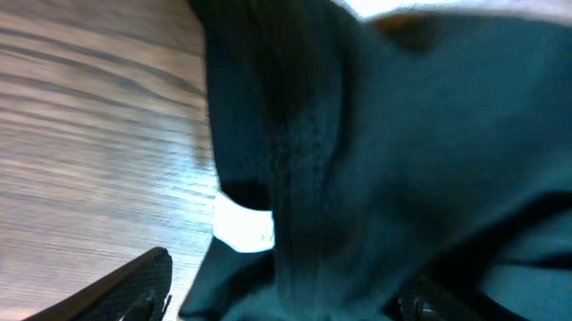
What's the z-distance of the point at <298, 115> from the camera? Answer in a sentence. In camera coordinates, the point at <298, 115> has a depth of 9.3 cm.
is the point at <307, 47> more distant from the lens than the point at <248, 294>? Nope
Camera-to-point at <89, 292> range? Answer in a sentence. The distance between the lens and the point at <89, 292> is 6.3 cm.
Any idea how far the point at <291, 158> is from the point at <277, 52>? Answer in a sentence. Measured in 3D, the distance from the point at <291, 158> to the point at <277, 52> is 3.4 cm.
